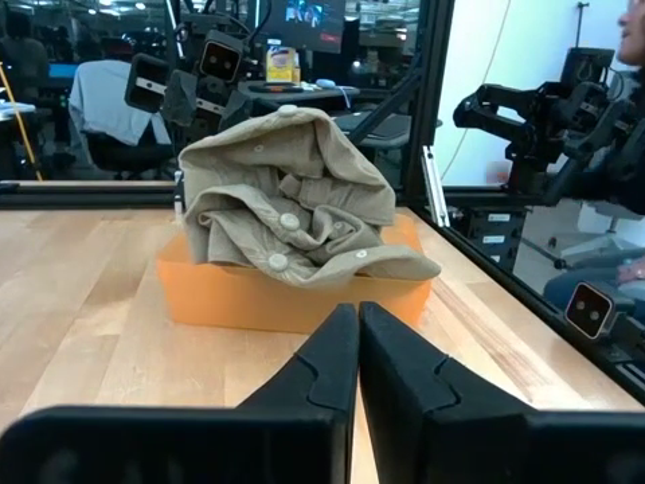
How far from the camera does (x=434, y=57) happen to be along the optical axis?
725 mm

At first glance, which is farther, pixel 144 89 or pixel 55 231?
pixel 55 231

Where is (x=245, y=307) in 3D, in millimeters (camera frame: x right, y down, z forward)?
(-74, 62, 415)

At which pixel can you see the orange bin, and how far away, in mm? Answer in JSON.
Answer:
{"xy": [286, 303], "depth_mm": 409}

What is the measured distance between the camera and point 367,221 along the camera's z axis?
0.395 metres

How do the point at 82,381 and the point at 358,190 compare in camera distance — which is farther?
the point at 358,190

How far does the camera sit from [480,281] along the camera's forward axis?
1.767 feet

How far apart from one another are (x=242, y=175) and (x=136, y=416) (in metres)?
0.391

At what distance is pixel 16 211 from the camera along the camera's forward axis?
2.253 ft

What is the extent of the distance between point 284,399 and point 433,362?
0.088 ft

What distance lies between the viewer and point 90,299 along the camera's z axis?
1.450 ft

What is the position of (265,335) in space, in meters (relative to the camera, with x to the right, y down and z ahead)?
(-0.053, 0.087, 0.402)

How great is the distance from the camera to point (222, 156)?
400 mm

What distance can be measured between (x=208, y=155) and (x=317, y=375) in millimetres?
360

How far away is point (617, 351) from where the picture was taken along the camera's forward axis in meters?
0.404

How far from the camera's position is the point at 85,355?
14.24 inches

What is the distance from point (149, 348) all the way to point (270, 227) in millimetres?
149

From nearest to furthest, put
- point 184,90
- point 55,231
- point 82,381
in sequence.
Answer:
1. point 82,381
2. point 184,90
3. point 55,231
